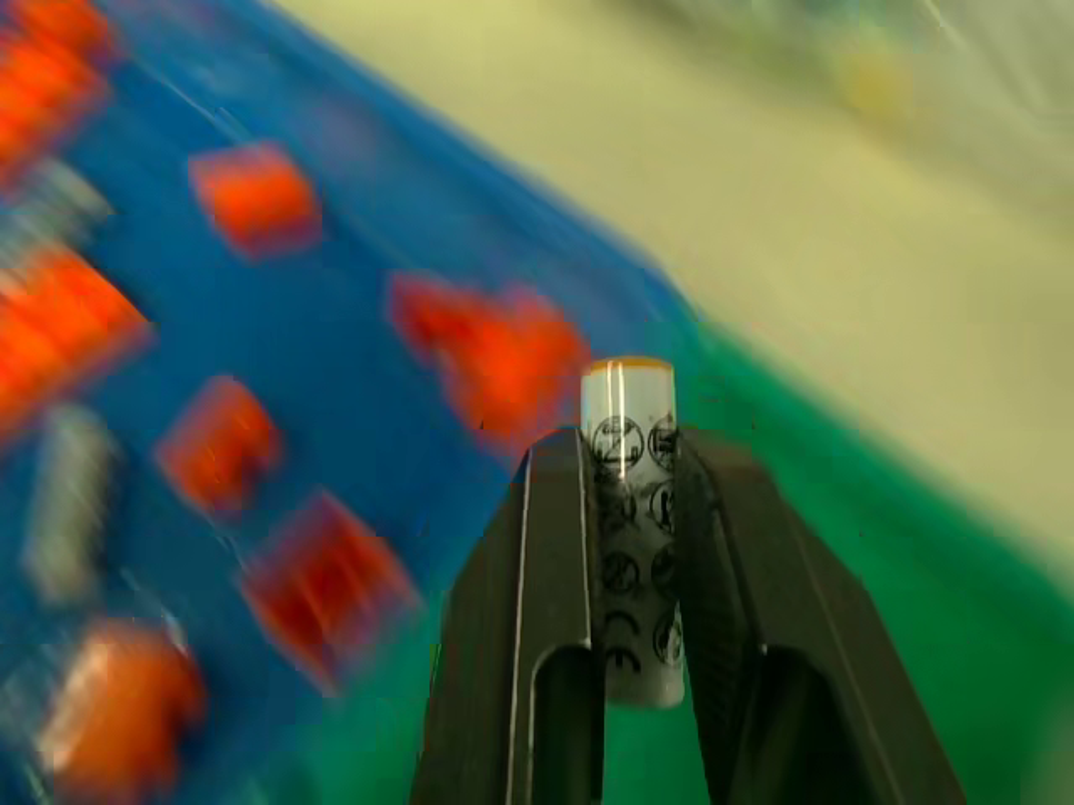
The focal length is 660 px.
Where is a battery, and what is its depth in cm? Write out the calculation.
Pixel: (631, 502)
Opposite edges: (627, 357), (637, 705)
Size in pixels = √((637 − 627)² + (705 − 357)²) = 348 px
Real size ≈ 4.8 cm
Depth = focal length × real size / size in pixels = 660 × 4.8 / 348 = 9.1 cm
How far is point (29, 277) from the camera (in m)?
0.218
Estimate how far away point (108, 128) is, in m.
0.245
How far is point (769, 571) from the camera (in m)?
0.063
